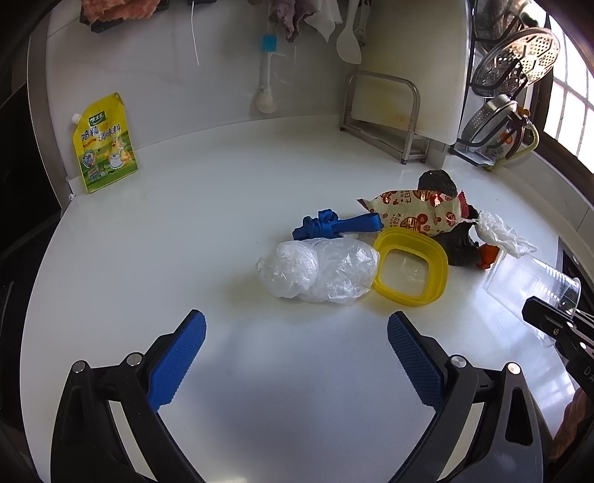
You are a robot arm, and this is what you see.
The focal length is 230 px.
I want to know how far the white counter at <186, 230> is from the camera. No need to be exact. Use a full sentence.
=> The camera sees the white counter at <186, 230> at a depth of 231mm.
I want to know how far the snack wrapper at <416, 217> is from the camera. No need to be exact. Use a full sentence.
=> The camera sees the snack wrapper at <416, 217> at a depth of 193mm.
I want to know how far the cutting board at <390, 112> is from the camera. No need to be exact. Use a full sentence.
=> The camera sees the cutting board at <390, 112> at a depth of 372mm.
